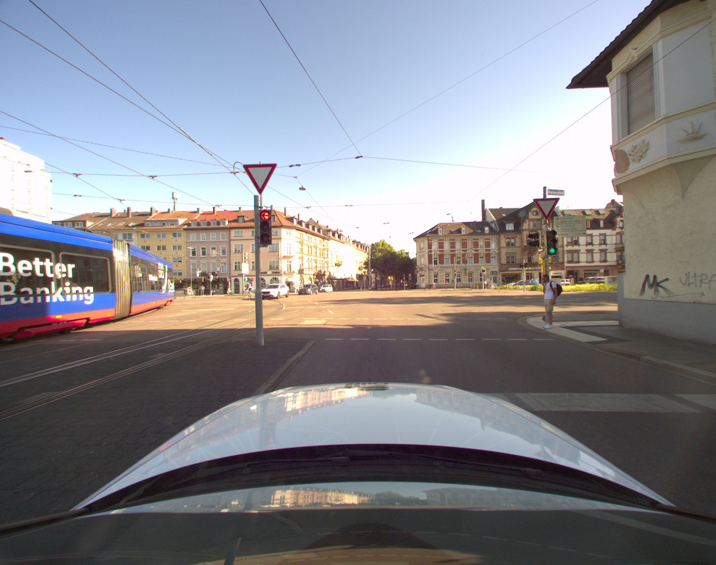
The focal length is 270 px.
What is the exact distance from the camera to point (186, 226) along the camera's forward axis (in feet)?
193

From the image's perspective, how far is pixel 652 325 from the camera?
22.3 ft

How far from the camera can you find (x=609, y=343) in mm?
6265

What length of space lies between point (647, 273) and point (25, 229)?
53.0ft

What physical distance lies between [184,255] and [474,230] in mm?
63647

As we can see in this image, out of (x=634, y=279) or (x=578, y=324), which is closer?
(x=634, y=279)

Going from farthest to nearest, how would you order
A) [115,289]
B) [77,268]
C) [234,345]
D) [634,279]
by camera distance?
1. [115,289]
2. [77,268]
3. [634,279]
4. [234,345]

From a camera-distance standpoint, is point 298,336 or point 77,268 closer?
point 298,336

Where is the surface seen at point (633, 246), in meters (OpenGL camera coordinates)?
(7.38, 0.94, -7.30)

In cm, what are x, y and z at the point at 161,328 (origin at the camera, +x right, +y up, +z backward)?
(-684, -159, -909)

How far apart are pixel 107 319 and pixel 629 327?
16829 millimetres

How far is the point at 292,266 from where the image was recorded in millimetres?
59111

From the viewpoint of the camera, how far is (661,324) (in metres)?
6.58

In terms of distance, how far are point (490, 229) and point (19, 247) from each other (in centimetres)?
6307

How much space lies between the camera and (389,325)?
30.0 ft

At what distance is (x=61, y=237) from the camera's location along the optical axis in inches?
314

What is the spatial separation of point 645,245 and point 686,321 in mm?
2062

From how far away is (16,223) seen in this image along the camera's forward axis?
680cm

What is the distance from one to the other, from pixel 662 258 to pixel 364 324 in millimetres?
8042

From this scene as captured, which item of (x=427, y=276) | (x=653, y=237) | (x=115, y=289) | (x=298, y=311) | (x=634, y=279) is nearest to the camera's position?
(x=653, y=237)

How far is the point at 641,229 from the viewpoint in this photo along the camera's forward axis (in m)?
7.07

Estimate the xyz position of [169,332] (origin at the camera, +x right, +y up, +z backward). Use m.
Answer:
(-6.12, -1.59, -8.46)

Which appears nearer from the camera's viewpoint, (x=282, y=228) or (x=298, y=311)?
(x=298, y=311)
